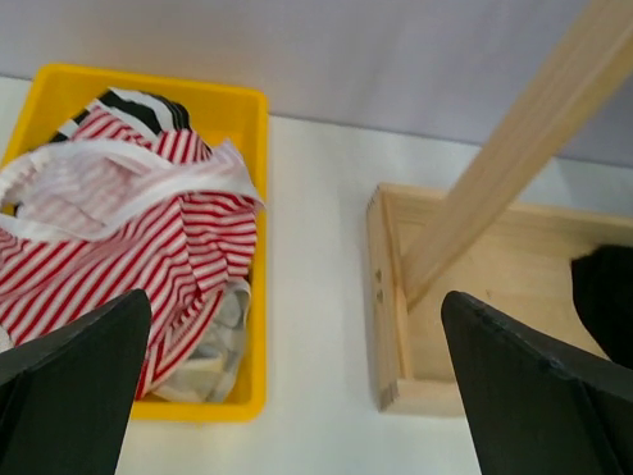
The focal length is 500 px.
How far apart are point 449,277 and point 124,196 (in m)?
0.356

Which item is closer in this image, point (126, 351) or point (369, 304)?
point (126, 351)

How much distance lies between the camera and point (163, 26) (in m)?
0.535

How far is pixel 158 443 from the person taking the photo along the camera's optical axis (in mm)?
402

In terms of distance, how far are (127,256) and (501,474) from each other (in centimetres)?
28.0

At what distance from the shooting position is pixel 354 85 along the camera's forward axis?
1.999 feet

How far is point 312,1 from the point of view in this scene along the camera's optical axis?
0.516m

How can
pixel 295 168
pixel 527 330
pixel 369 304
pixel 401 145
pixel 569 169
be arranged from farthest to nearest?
1. pixel 569 169
2. pixel 401 145
3. pixel 295 168
4. pixel 369 304
5. pixel 527 330

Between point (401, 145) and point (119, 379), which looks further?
point (401, 145)

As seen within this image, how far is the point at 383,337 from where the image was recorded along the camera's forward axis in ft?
1.546

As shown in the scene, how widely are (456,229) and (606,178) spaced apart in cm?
46.0

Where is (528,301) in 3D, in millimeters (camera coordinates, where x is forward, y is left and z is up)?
(560, -237, -72)

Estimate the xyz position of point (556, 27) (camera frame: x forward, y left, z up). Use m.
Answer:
(0.550, -0.263, 0.230)

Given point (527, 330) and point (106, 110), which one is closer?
point (527, 330)

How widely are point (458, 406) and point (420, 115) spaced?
0.376m

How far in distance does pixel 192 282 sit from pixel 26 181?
6.52 inches

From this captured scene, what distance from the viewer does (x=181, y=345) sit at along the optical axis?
0.394m

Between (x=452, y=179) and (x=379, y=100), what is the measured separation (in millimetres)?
139

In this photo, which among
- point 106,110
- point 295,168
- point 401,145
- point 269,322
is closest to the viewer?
point 106,110

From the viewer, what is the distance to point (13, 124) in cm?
54.8

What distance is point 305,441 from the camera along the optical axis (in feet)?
1.408

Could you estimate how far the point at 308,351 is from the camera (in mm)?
475

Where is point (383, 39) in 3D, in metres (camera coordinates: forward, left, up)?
(0.557, -0.075, 0.221)
